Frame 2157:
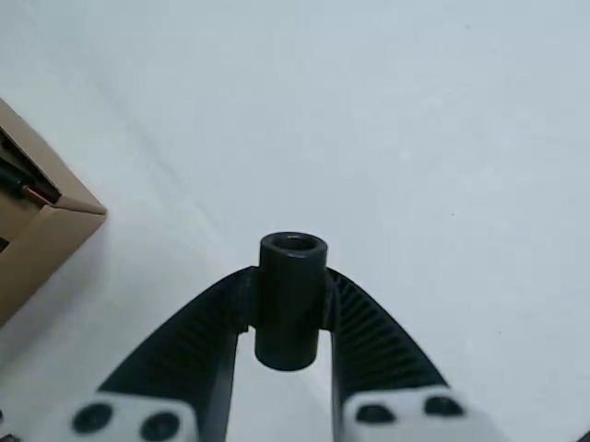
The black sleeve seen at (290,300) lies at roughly 124 millimeters from the camera.
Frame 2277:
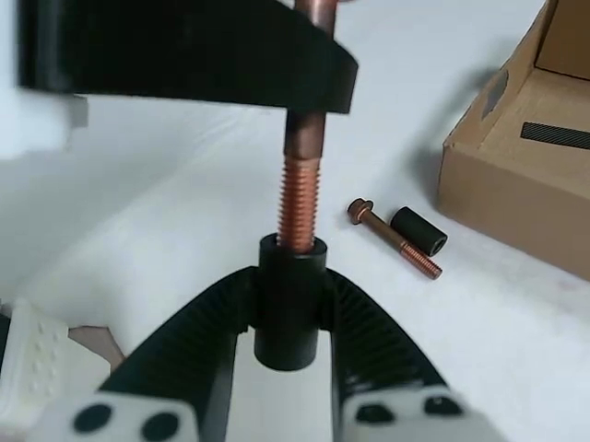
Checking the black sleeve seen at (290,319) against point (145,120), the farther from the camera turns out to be point (145,120).
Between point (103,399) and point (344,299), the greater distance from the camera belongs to point (344,299).
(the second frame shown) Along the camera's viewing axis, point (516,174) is 237 millimeters out.
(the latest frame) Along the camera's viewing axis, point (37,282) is 314 millimeters out.
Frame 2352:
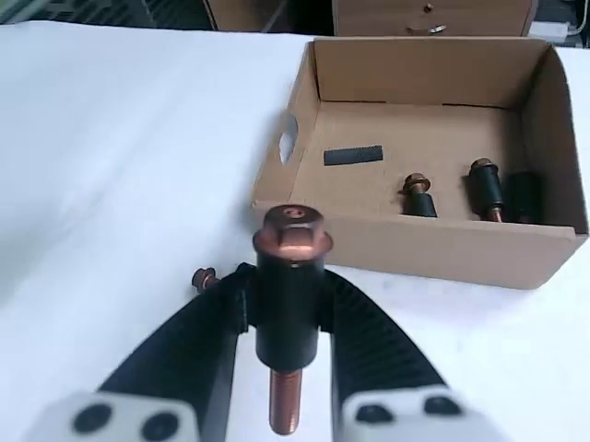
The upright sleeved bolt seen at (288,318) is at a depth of 126 millimeters.
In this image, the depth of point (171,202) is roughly 372 millimeters.
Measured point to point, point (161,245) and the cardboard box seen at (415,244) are 206 millimeters apart.
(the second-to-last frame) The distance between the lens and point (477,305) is 253 millimeters.
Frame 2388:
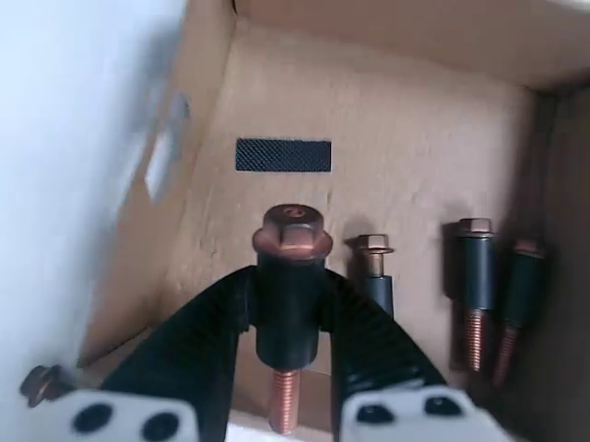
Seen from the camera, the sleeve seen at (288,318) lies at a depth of 124 millimeters.
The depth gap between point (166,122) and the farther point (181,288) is 35 millimeters.
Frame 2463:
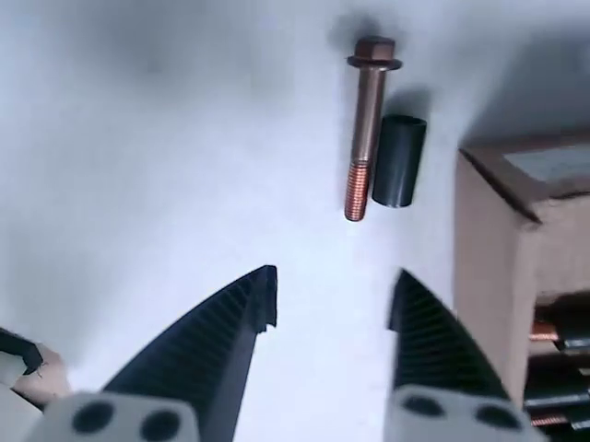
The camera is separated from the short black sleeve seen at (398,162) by 161 millimeters.
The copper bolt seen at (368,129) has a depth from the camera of 161 millimeters.
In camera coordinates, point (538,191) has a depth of 125 millimeters.
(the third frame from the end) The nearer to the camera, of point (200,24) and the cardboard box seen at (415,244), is the cardboard box seen at (415,244).
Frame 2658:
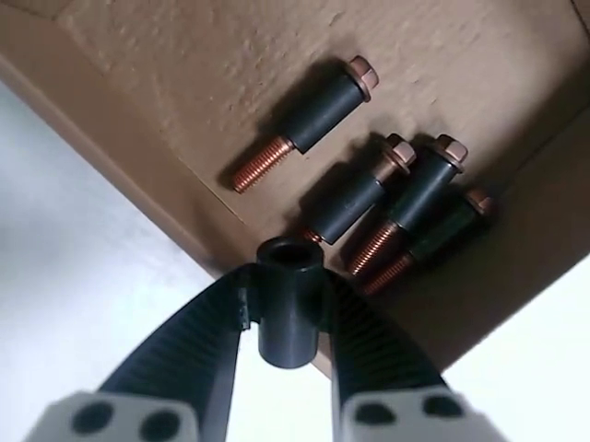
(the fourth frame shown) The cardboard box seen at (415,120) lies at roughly 222 millimeters from the camera.
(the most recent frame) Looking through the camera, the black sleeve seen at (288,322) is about 124 millimeters away.
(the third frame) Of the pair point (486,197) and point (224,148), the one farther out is point (224,148).
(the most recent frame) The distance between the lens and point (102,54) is 164 millimeters.
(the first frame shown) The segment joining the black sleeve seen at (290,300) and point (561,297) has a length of 245 millimeters.
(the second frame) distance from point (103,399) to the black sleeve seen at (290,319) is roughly 58 millimeters
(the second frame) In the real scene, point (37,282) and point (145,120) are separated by 179 millimeters, point to point.
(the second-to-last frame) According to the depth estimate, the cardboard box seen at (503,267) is 141 millimeters from the camera.
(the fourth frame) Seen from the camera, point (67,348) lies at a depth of 211 millimeters.
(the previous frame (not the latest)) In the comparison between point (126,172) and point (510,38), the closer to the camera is point (510,38).
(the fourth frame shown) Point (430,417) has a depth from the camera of 74 millimeters.
